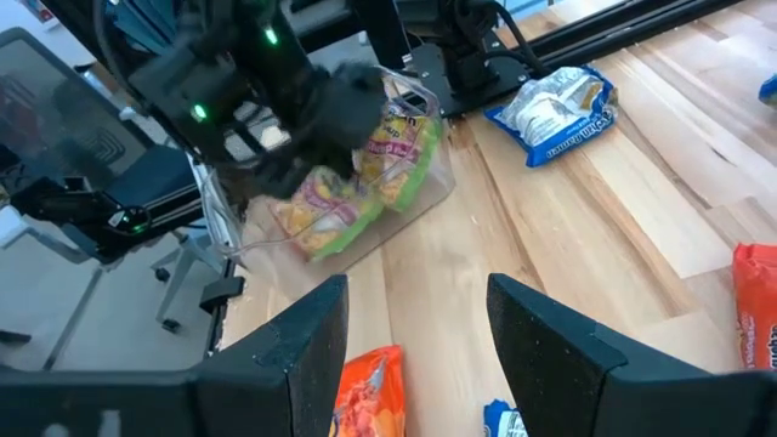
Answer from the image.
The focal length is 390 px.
<question>What is the lateral distance, with direction, from the gripper tips to the blue-white-yellow packet at (556, 115)?
A. right by 16.6 cm
B. left by 16.6 cm</question>
<answer>A</answer>
<question>Is the red-orange packet at (754, 256) left or right of the gripper, and by how much?
A. left by 24.1 cm
B. right by 24.1 cm</question>
<answer>B</answer>
<question>Approach-axis distance from fingertips to the blue-white-yellow packet at (556, 115), please.
A. 32.2 cm
B. 64.6 cm</question>
<answer>A</answer>
<question>Going 7 cm along the direction the fingers point: short of the red-orange packet at (754, 256) still?
A. Yes
B. No</question>
<answer>A</answer>
